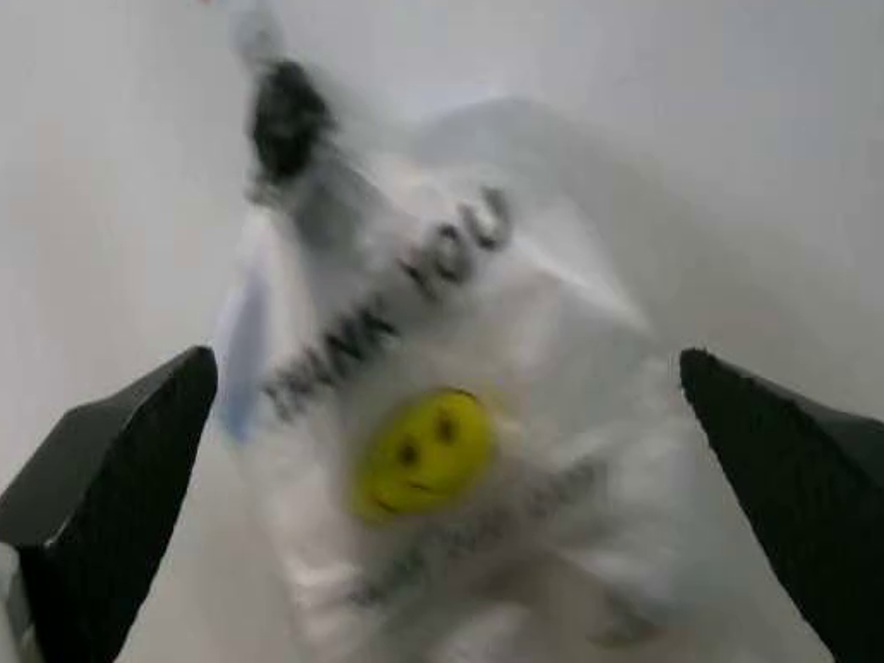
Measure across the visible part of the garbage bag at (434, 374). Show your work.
True size ≈ 32.9 cm
Opposite edges: (243, 472), (621, 280)
Size in the image = sqrt((621 - 243)^2 + (472 - 280)^2) = 424 px
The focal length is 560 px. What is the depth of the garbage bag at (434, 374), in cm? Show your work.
Depth = focal length * true size / size in the image = 560 * 32.9 / 424 = 43.5 cm
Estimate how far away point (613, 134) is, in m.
0.379
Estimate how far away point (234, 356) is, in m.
0.469
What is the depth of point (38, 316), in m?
0.572
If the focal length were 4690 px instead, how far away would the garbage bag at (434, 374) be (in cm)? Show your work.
Depth = focal length * true size / size in the image = 4690 * 32.9 / 424 = 363.9 cm
